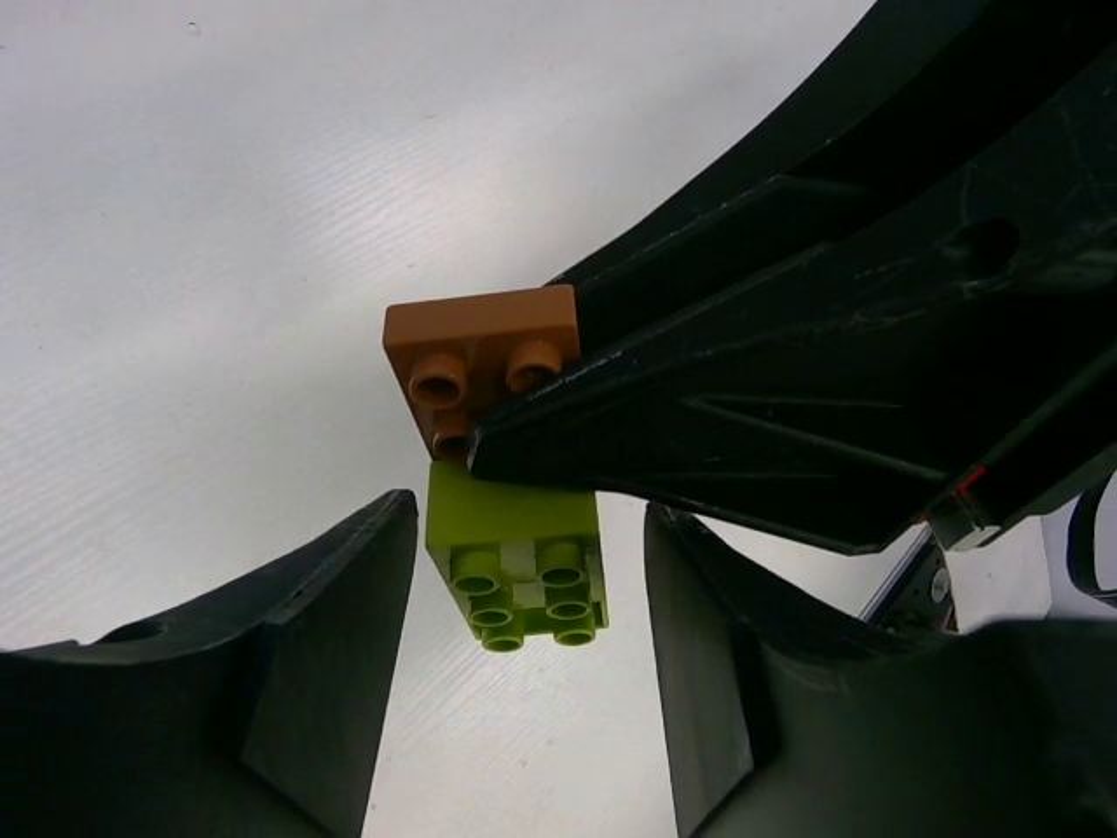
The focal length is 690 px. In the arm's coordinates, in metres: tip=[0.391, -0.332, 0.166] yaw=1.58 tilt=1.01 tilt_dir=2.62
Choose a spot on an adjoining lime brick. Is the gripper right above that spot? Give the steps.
Adjoining lime brick: at (519, 568)
Spot straight below the gripper: (312, 456)
Gap right in the picture ≈ -0.016 m, after correcting for the viewing angle (in raw pixels, the point is right of the landing spot)
Gap up in the picture ≈ -0.006 m
Picture right, in the arm's axes = (cos(yaw), sin(yaw)) = (cos(1.58), sin(1.58)) = (-0.009, 1.000)
Picture up, in the arm's axes = (-sin(yaw), cos(yaw)) = (-1.000, -0.009)
Move = gap right · picture right + gap up · picture up = -0.016 · (-0.009, 1.000) + (-0.006) · (-1.000, -0.009) = (0.006, -0.016) m
Goal = tip + move = (0.391, -0.332) + (0.006, -0.016) = (0.397, -0.348) m
Length of the move = √(0.006² + (-0.016)²) = 0.017 m
Lined up (within 0.02 m)? 0.017 < 0.02, so yes
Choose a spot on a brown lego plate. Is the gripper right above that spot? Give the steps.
Brown lego plate: at (480, 341)
Spot straight below the gripper: (312, 456)
Gap right in the picture ≈ -0.030 m, after correcting for the viewing angle (in raw pixels, the point is right of the landing spot)
Gap up in the picture ≈ 0.033 m
Picture right, in the arm's axes = (cos(yaw), sin(yaw)) = (cos(1.58), sin(1.58)) = (-0.009, 1.000)
Picture up, in the arm's axes = (-sin(yaw), cos(yaw)) = (-1.000, -0.009)
Move = gap right · picture right + gap up · picture up = -0.030 · (-0.009, 1.000) + 0.033 · (-1.000, -0.009) = (-0.033, -0.030) m
Goal = tip + move = (0.391, -0.332) + (-0.033, -0.030) = (0.358, -0.362) m
Length of the move = √((-0.033)² + (-0.030)²) = 0.045 m
Lined up (within 0.02 m)? 0.045 ≥ 0.02, so no
